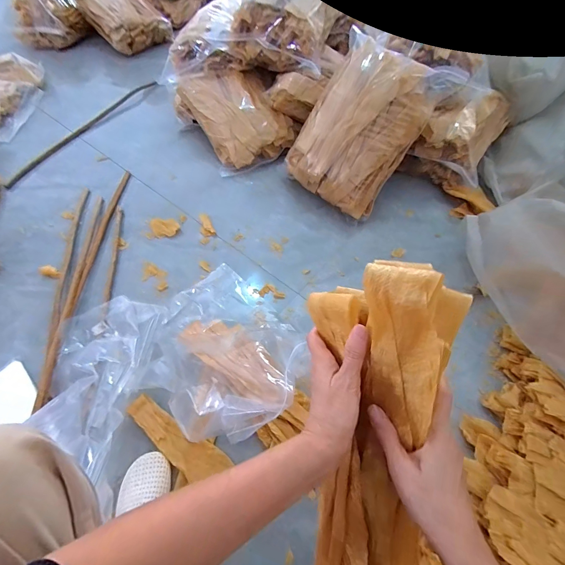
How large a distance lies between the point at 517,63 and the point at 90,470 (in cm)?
156.0

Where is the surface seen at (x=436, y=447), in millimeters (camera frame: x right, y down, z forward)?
(136, 146, 282)

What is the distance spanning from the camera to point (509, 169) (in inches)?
38.23

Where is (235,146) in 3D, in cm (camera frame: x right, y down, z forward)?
(-15.7, -45.9, 107.4)

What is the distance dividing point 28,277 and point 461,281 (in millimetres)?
1201

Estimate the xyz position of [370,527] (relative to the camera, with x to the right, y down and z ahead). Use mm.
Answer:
(93, 260, 338)

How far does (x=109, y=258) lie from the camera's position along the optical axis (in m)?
0.934

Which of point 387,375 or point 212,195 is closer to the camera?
point 387,375

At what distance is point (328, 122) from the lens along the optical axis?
0.902 metres

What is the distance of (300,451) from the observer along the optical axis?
0.906 feet

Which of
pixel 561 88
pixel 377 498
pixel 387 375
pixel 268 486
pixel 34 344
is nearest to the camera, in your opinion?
pixel 268 486

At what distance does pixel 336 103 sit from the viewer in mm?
896

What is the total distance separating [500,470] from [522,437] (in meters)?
0.080

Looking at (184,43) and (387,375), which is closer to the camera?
(387,375)

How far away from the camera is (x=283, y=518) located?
616 millimetres

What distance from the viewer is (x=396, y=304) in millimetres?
261

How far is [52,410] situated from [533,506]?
885 millimetres

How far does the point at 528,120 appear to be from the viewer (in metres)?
1.134

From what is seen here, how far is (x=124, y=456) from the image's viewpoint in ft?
2.244

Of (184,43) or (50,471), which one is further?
(184,43)

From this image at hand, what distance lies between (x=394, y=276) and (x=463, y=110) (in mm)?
989

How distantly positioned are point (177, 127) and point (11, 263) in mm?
756

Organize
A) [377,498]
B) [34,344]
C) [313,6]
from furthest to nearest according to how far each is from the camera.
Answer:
[313,6] > [34,344] > [377,498]
